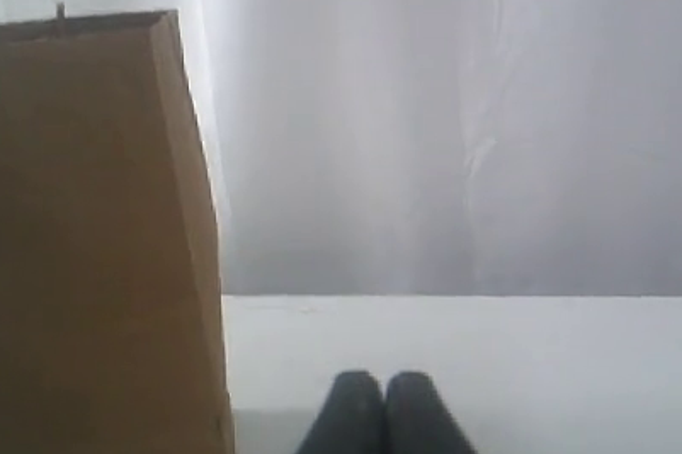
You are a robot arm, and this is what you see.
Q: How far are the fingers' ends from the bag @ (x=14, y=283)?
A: 319mm.
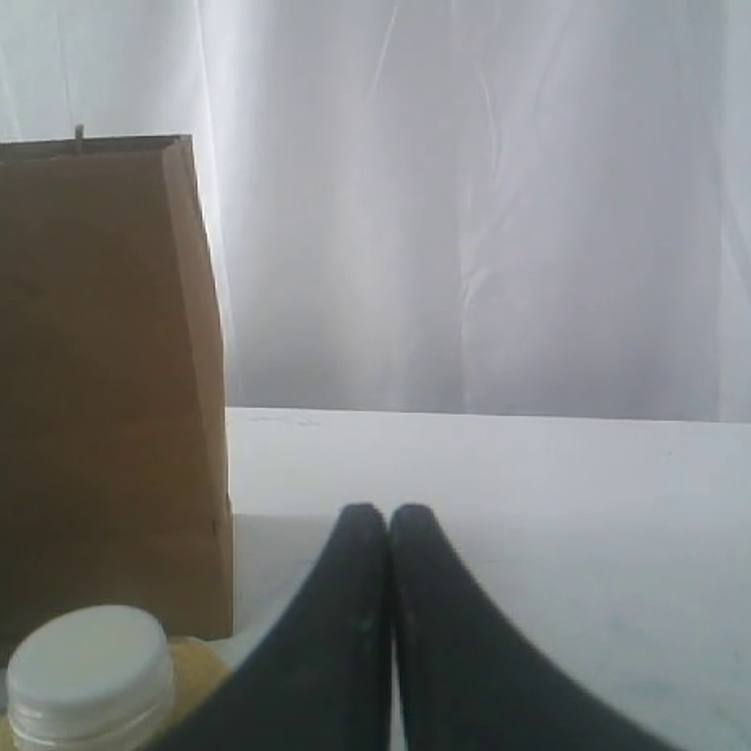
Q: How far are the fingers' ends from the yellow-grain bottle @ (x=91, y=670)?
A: 119mm.
